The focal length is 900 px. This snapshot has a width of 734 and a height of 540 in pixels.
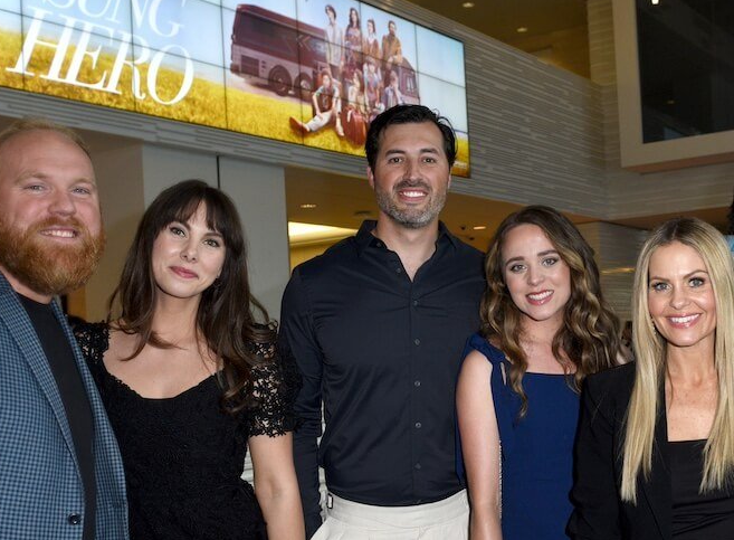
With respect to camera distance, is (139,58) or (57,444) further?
(139,58)

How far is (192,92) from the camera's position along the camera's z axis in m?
8.34

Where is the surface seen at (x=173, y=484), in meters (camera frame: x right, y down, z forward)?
(-0.46, 0.51, 2.19)

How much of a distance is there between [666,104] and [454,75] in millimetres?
3353

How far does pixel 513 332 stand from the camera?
2481 mm

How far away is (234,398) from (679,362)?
1096 mm

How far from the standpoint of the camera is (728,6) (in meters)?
12.1

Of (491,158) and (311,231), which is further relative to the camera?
(311,231)

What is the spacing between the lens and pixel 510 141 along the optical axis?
1209 cm

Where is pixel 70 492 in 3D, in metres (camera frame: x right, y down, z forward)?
(-0.58, 0.44, 1.84)

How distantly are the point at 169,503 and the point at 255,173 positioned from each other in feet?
23.1

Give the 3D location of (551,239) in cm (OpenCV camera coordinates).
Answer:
(50, -8, 244)

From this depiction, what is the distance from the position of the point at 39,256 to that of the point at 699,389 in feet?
4.92

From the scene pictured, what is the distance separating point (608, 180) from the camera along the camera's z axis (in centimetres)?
1392

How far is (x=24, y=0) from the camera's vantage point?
724 cm

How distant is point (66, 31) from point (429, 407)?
584 centimetres

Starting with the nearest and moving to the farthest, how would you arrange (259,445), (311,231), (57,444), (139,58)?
(57,444) → (259,445) → (139,58) → (311,231)

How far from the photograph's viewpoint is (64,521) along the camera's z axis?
1.81 meters

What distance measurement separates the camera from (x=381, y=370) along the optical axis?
8.75 ft

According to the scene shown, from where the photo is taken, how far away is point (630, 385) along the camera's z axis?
2.12 m

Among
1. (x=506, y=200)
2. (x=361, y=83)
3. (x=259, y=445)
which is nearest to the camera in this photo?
(x=259, y=445)

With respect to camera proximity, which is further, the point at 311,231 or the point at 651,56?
the point at 311,231

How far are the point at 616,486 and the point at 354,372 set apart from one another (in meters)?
0.91
